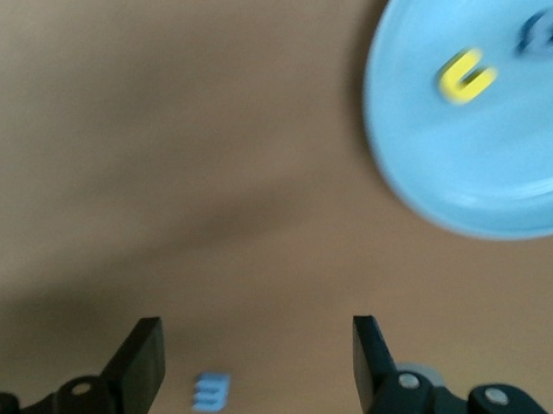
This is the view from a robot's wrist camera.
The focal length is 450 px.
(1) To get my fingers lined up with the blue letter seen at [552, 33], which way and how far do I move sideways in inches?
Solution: right by 6.0
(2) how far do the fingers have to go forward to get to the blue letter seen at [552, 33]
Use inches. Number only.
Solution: 3.4
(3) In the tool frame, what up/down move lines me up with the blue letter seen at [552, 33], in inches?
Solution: up by 4.8
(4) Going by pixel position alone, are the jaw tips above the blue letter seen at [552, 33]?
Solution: no
